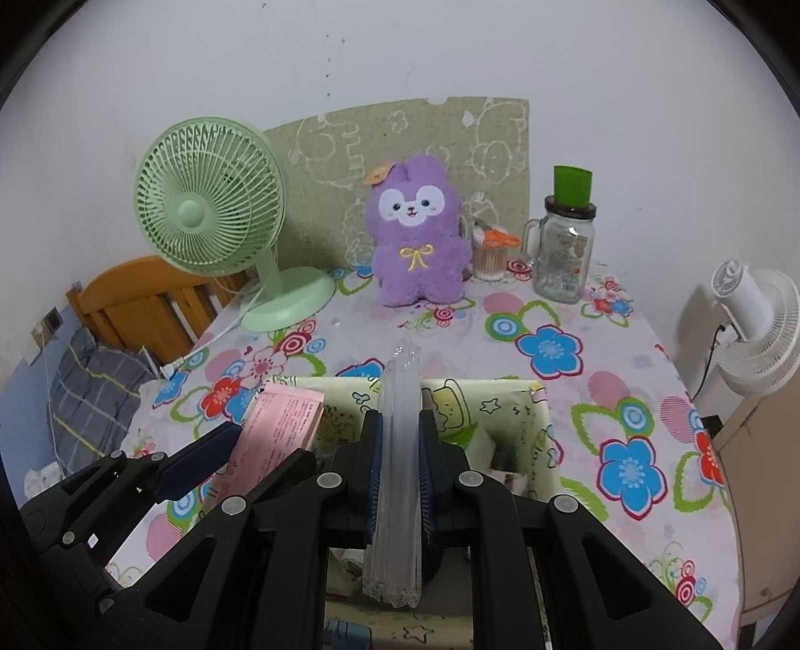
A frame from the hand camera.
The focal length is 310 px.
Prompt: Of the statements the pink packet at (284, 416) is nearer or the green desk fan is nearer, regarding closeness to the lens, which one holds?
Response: the pink packet is nearer

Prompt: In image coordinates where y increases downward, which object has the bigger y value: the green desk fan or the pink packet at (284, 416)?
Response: the pink packet

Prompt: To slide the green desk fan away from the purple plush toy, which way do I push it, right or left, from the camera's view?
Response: left

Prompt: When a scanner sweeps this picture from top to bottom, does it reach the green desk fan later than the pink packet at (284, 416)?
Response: no

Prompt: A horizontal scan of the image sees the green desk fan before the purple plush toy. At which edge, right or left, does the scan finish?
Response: right

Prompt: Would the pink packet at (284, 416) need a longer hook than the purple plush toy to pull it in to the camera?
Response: no

